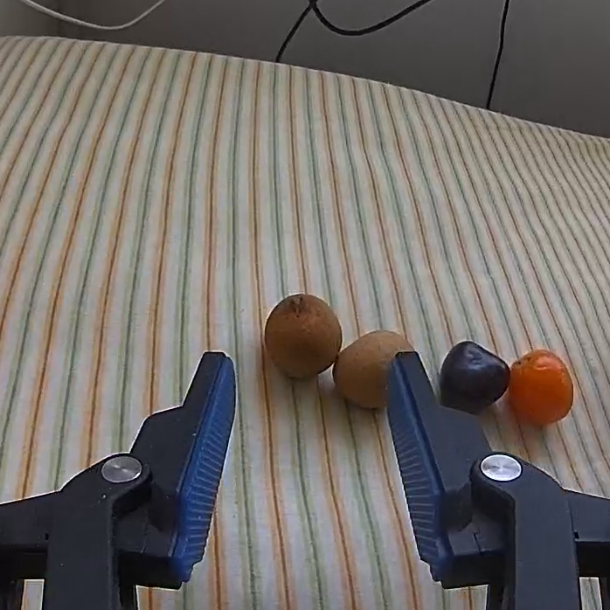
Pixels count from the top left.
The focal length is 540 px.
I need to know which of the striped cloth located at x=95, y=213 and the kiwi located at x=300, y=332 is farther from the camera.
the striped cloth
